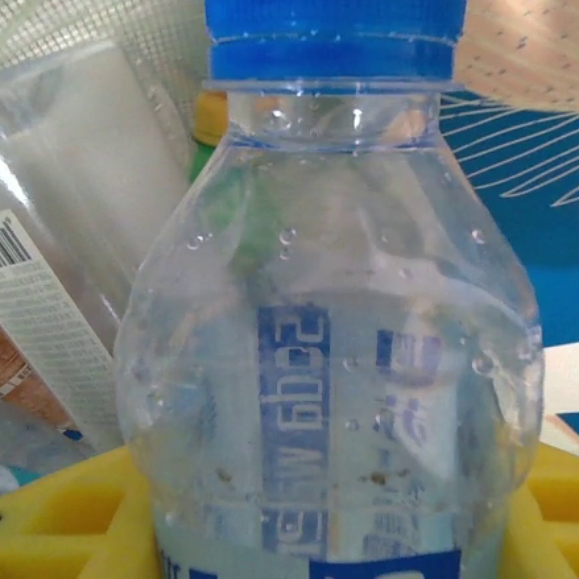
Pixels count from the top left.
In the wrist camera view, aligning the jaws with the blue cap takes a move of 0.4 cm to the left and 7.2 cm up.
